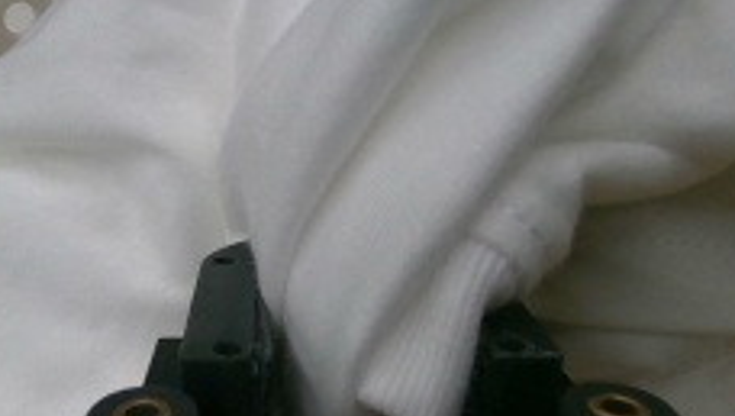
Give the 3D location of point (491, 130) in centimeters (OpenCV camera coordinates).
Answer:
(1.3, -0.8, 7.7)

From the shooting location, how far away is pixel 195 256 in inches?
4.45

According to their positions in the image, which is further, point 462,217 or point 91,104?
point 91,104

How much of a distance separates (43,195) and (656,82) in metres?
0.09

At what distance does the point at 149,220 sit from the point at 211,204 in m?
0.01

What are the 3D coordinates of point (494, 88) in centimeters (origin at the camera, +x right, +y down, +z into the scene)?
(1.3, -1.3, 7.8)

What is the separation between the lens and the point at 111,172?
0.369ft

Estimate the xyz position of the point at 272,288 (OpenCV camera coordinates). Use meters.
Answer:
(-0.012, 0.010, 0.087)

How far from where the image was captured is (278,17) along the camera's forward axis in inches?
4.24

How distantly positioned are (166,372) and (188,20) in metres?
0.07

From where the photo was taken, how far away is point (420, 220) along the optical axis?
0.08 meters

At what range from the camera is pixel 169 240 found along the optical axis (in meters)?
0.11

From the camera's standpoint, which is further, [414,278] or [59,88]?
[59,88]

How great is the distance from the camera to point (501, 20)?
80 mm

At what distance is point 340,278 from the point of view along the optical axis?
3.12 inches

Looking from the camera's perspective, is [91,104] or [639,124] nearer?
[639,124]

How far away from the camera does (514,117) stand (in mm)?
77

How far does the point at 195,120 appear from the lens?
0.383 ft

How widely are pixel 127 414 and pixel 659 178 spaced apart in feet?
0.21

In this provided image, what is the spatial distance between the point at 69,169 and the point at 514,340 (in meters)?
0.08
